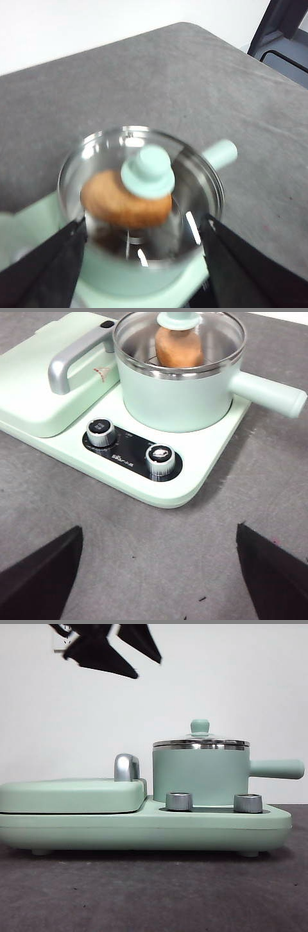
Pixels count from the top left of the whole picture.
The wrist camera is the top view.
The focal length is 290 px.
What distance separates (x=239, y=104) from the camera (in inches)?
26.09

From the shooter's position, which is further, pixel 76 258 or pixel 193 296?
pixel 193 296

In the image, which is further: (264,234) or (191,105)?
(191,105)

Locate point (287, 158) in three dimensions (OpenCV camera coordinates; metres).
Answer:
(0.257, 0.009, 0.575)

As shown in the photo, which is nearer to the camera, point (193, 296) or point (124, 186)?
point (124, 186)

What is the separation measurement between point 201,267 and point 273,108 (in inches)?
18.90

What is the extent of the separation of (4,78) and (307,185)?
59.2 centimetres

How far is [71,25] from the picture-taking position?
0.606 m

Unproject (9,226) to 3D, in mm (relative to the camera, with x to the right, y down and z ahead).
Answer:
(-141, 71, 280)

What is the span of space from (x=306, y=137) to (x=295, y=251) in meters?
0.291

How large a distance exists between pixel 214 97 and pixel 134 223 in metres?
0.460

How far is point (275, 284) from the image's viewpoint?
2.88 inches

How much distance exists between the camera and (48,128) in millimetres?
488

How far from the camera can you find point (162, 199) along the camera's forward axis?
0.919 ft

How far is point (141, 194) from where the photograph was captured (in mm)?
250

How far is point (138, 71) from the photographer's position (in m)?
0.662

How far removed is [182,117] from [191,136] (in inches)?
2.10

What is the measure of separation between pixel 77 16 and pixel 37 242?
0.496 m

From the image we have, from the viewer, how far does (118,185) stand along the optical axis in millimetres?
280

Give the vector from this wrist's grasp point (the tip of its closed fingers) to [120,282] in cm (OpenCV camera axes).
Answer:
(-2.6, 8.0, 12.7)

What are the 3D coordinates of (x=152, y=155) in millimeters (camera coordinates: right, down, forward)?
(-1, 2, 248)

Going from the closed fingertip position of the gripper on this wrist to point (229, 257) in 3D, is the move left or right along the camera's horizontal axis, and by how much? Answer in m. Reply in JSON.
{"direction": "right", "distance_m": 0.026}

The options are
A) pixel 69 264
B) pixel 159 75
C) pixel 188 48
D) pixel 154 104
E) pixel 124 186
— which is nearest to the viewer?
pixel 69 264

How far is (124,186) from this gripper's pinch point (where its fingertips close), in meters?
0.159

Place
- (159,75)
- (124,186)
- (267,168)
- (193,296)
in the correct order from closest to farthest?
(124,186) < (193,296) < (267,168) < (159,75)

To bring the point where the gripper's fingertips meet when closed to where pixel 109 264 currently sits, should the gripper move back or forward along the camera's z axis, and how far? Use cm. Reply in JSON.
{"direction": "forward", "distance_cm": 10.7}

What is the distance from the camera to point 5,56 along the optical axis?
538 mm
